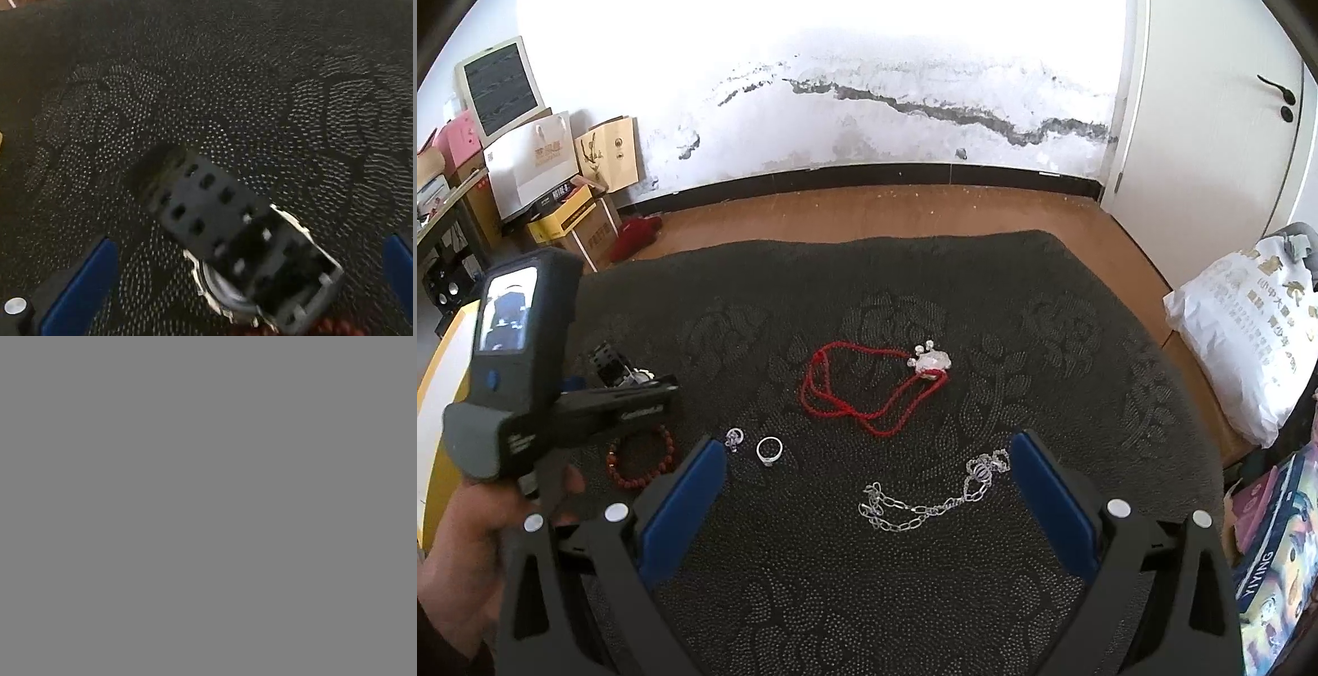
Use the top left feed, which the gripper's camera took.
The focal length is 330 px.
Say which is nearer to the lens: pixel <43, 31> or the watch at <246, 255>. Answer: watch at <246, 255>
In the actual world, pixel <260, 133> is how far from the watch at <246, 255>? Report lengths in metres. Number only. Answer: 0.091
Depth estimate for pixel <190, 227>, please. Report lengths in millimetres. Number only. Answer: 84
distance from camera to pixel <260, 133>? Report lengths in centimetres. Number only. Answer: 16.0
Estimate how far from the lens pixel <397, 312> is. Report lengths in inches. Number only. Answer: 4.4
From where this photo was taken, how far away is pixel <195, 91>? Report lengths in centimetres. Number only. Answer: 17.8
